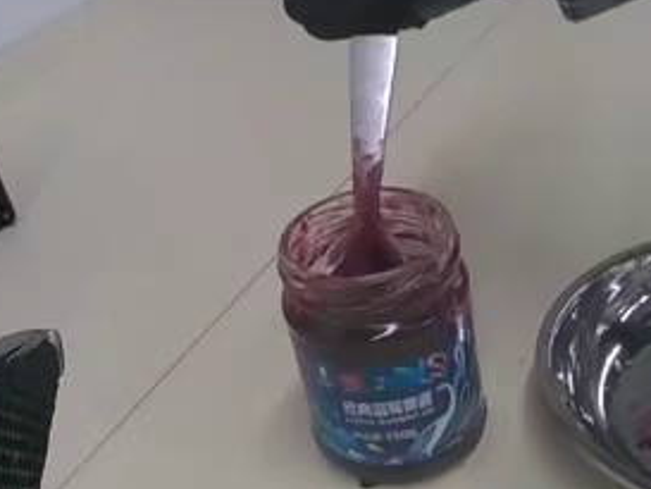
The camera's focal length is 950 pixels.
**The spot at pixel (337, 20) — depth, in cm? Roughly is fine. Just the number.**
28

**More than 20 centimetres between the camera and the spot at pixel (637, 392)?**
Yes.

**Which sits further from the lens, the spot at pixel (46, 337) or the spot at pixel (313, 373)?**
spot at pixel (313, 373)

**Find the distance between the spoon at pixel (373, 130) and the camera. (Unit: cm) Roughly is fine. Just the number.**
28

**dist the spoon at pixel (373, 130) to the spot at pixel (215, 406), in cm? Roughly is fine. Just the number.**
12

**Need depth of the spot at pixel (184, 370) from the camera. (Unit: cm) Roughly is fine. Just the number.**
36

**Could you estimate how far the spot at pixel (473, 411) is from the camera, in cm? Roughly is fine. Just the number.**
29

**Compute the depth of the spot at pixel (215, 406) in camera coordinates. (Unit: cm) Roughly is fine. Just the number.**
34

